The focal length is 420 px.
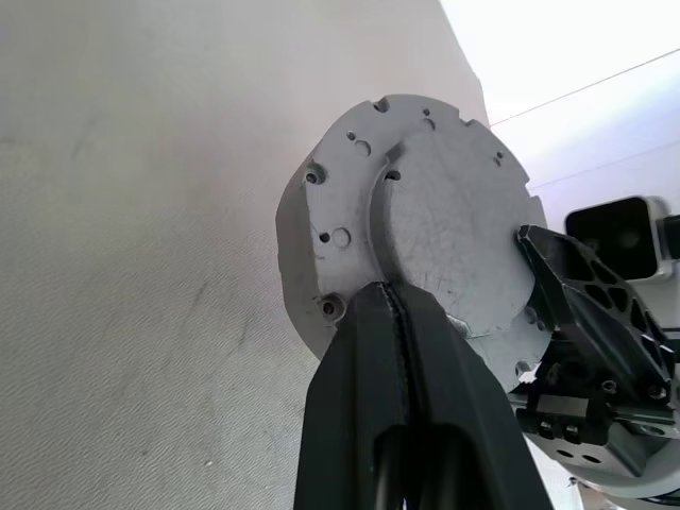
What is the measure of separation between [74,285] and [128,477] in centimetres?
6.7

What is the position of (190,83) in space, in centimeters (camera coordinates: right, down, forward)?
(-7.2, -8.3, 19.9)

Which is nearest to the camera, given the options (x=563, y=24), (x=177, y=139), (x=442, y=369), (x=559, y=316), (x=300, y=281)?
(x=442, y=369)

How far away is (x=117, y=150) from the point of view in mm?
161

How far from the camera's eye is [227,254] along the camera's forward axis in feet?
0.633

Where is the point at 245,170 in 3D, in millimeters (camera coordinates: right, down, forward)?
(-49, -44, 214)

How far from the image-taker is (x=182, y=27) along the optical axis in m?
0.201

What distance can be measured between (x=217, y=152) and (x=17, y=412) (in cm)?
13.1

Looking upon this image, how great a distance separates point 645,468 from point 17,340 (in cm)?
21.7

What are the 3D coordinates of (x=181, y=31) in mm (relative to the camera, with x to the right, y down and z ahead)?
(-78, -109, 200)

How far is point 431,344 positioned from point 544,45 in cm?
78.2

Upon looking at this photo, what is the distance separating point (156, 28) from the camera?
189 millimetres

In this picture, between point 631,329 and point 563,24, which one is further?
point 563,24

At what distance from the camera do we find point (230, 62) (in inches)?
8.81

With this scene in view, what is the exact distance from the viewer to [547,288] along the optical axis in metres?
0.132

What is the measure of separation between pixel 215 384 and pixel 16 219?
0.092 metres

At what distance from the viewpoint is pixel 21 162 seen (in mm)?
133

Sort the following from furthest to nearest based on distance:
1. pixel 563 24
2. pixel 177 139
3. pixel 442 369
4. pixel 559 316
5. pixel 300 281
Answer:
pixel 563 24 → pixel 177 139 → pixel 559 316 → pixel 300 281 → pixel 442 369

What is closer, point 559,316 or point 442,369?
point 442,369

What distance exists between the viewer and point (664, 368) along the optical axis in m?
0.134

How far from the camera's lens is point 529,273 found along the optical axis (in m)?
0.133

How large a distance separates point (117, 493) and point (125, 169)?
0.378 ft

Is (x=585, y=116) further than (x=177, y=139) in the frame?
Yes
